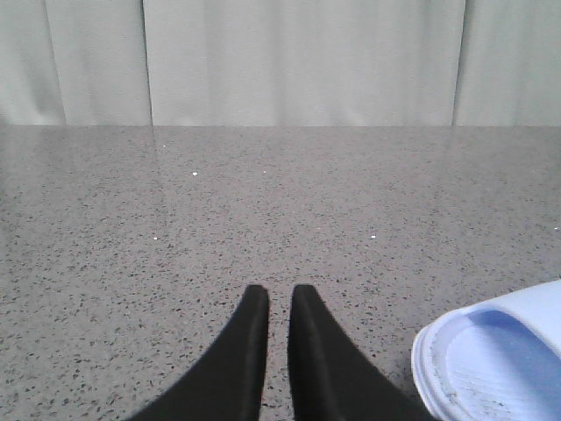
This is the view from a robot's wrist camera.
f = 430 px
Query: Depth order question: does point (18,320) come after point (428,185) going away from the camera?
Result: No.
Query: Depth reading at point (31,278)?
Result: About 10.9 inches.
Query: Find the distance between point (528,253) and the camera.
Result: About 12.2 inches.
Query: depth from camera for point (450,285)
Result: About 10.8 inches.
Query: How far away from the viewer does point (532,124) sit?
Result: About 25.7 inches.
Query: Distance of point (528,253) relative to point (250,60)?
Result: About 16.4 inches.
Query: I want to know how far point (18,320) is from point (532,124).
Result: About 27.0 inches.
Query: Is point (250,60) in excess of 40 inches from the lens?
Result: No.
